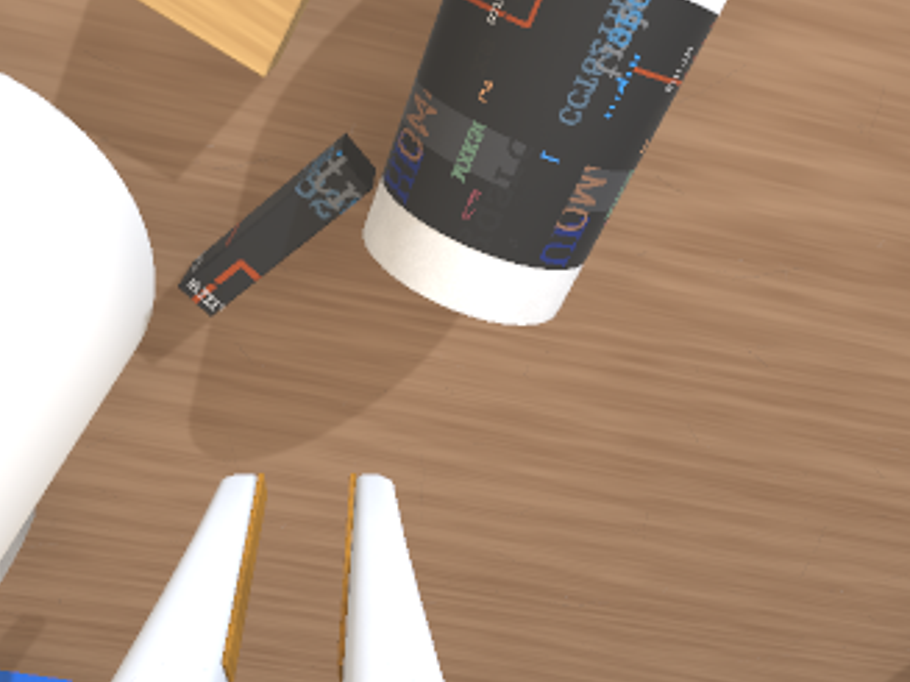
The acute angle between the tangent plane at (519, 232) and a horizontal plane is 5°.
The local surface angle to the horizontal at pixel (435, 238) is 30°.
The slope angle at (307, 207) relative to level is 1°.
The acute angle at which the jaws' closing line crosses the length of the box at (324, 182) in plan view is 40°.
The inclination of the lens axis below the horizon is 58°.
